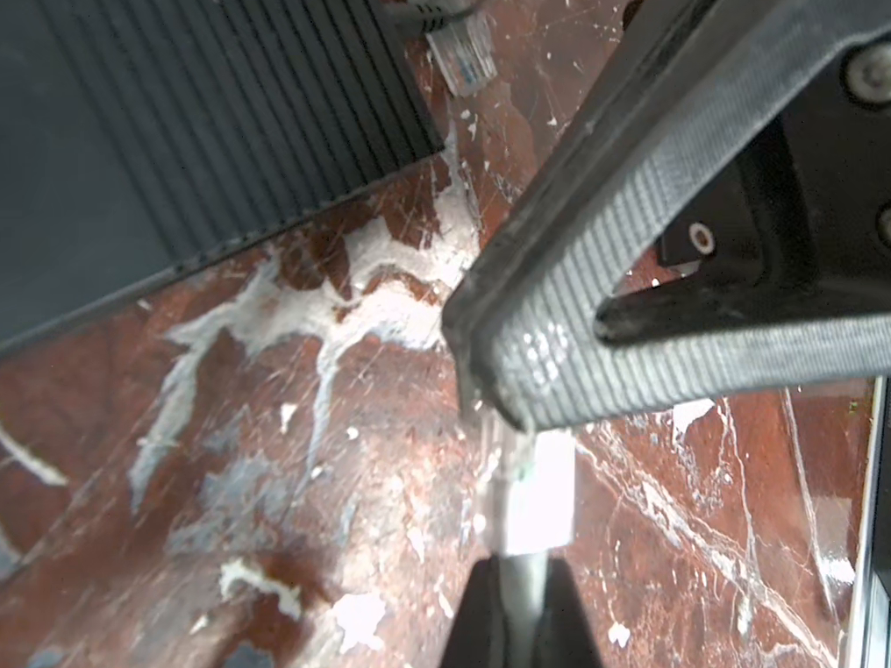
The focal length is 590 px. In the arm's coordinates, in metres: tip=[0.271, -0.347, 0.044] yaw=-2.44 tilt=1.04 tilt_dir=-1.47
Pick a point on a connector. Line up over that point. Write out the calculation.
Connector: pixel (459, 37)
Where the gripper would land: (395, 574)
Error right in the picture ≈ 0.000 m
Error up in the picture ≈ 0.110 m
Picture right, in the arm's axes = (cos(yaw), sin(yaw)) = (cos(-2.44), sin(-2.44)) = (-0.764, -0.645)
Picture up, in the arm's axes = (-sin(yaw), cos(yaw)) = (0.645, -0.764)
Move = error right × picture right + error up × picture up = 0.000 × (-0.764, -0.645) + 0.110 × (0.645, -0.764) = (0.071, -0.084) m
New position = tip + move = (0.271, -0.347) + (0.071, -0.084) = (0.342, -0.431) m
Distance to move = √(0.071² + (-0.084)²) = 0.110 m
Lined up already (within 0.02 m)? 0.110 ≥ 0.02, so no
